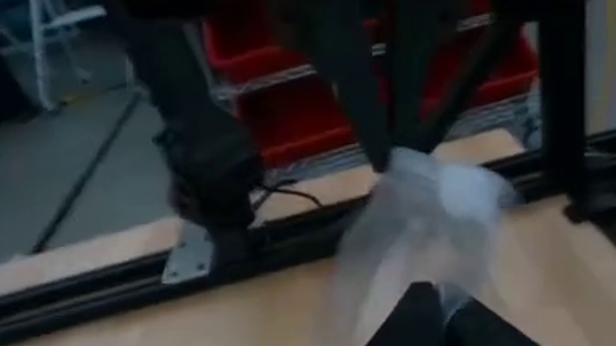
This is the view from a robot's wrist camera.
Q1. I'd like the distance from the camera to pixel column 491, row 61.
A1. I'd say 47 centimeters.

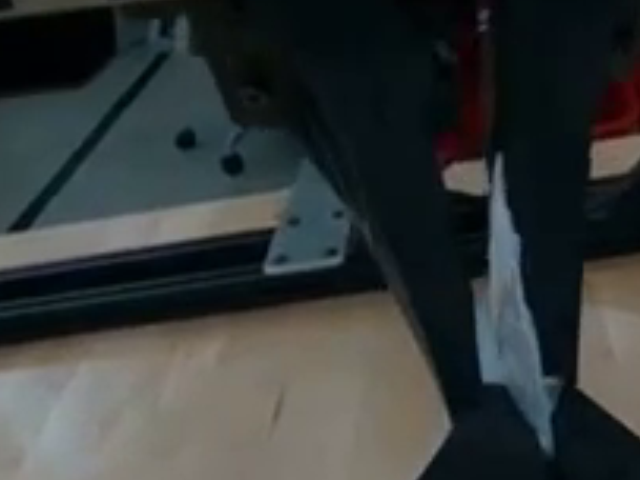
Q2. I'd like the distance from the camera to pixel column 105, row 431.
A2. I'd say 55 centimeters.

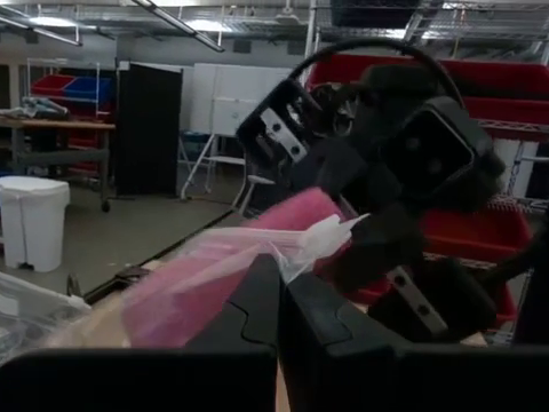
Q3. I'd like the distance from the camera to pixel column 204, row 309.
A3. I'd say 12 centimeters.

